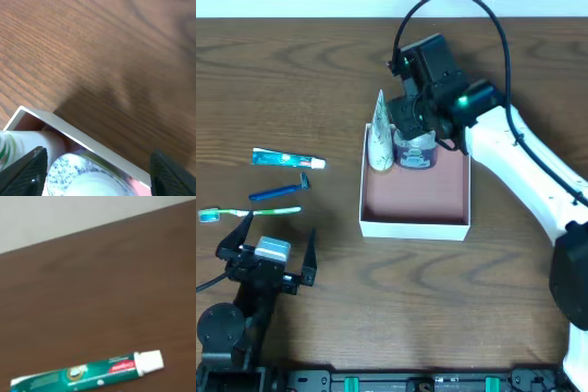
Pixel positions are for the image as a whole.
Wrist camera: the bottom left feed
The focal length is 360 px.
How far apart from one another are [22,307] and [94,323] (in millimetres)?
112

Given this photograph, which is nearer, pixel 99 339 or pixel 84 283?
pixel 99 339

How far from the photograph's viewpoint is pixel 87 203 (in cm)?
59.2

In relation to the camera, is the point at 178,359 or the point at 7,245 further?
the point at 7,245

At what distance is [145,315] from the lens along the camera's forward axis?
0.393 meters

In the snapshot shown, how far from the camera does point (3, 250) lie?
620mm

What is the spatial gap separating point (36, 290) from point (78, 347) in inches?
5.68

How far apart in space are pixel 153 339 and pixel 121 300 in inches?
3.25

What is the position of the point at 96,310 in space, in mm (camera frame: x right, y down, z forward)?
(-1, 18, 424)

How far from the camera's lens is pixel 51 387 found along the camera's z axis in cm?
33.1

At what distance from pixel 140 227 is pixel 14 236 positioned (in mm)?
211

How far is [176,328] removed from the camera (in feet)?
1.189

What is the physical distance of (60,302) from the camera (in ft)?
1.495

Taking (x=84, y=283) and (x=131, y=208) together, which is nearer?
(x=84, y=283)

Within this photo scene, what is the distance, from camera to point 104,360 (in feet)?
1.094

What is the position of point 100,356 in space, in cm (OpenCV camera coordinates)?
(0.4, 6.1, 36.0)

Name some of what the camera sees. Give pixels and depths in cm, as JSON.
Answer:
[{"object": "toothpaste", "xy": [86, 375], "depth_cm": 32.6}]

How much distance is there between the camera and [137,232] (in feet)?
1.836
